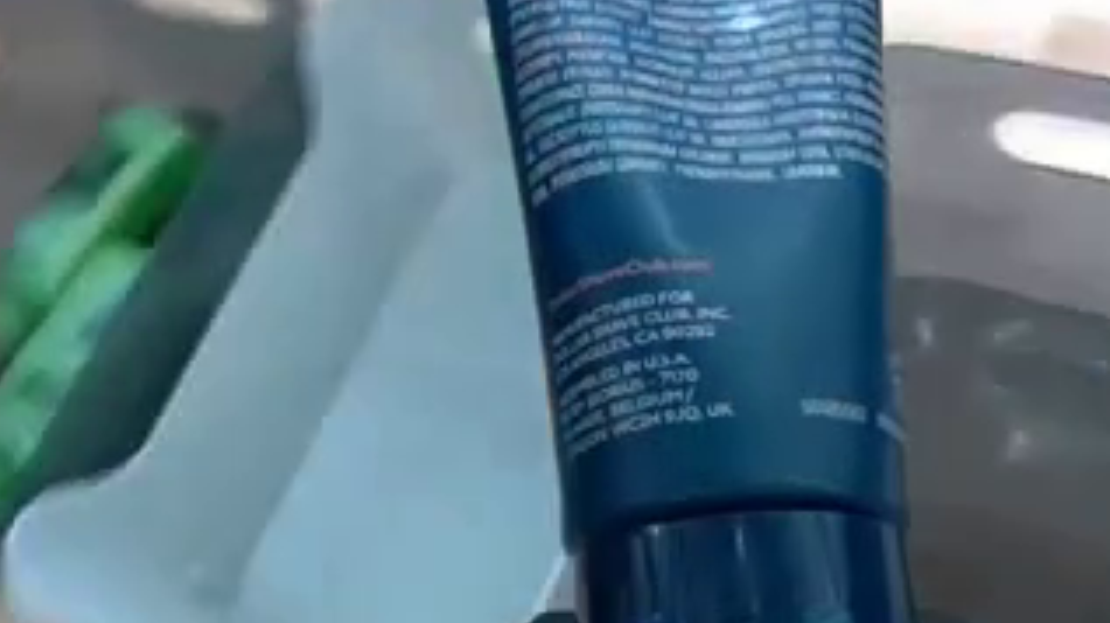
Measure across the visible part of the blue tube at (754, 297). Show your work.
Real size ~ 3.1 cm
Opposite edges: (539, 308), (882, 292)
Apparent size = sqrt((882 - 539)**2 + (308 - 292)**2) = 343 px
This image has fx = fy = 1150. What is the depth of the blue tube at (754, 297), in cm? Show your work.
Depth = focal length * real size / apparent size = 1150 * 3.1 / 343 = 10.4 cm
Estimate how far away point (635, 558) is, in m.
0.095
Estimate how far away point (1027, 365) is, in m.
0.307
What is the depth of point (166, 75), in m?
0.390
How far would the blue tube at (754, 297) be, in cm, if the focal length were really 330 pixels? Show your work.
Depth = focal length * real size / apparent size = 330 * 3.1 / 343 = 3.0 cm
